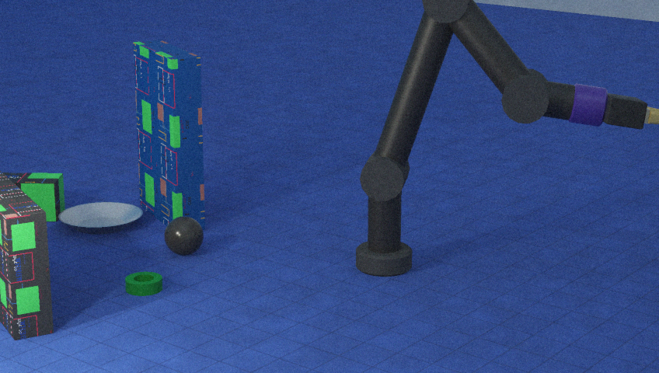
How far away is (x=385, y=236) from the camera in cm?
204.9

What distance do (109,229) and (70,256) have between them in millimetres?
123

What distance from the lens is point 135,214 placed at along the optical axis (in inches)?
91.20

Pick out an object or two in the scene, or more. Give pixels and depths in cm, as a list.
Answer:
- plate (100,217): 234.0 cm
- box (169,131): 222.1 cm

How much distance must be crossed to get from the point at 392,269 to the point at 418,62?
0.341 m

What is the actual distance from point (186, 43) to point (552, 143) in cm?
163.1

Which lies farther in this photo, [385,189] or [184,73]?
[184,73]

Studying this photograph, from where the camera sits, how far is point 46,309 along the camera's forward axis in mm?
1810

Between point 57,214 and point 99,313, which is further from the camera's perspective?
point 57,214

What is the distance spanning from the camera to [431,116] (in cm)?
315.1

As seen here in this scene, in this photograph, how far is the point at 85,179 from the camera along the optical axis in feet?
8.528

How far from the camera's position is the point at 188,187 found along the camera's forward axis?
7.363 feet

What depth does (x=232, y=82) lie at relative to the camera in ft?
11.612

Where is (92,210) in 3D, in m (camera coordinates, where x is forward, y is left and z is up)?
(2.347, 0.441, -0.046)

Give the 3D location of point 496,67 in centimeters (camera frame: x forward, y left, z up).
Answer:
(191.9, -25.4, 18.2)

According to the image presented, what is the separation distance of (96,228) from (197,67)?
0.337 m

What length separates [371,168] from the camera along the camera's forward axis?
2.009 metres
